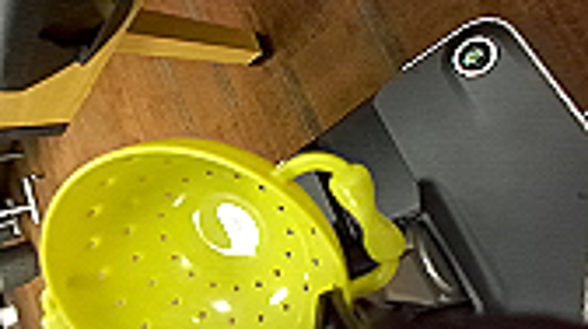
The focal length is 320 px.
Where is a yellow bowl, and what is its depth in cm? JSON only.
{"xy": [183, 246], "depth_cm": 16.7}
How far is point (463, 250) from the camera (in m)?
0.48
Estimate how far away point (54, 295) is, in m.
0.14
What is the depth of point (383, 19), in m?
0.81
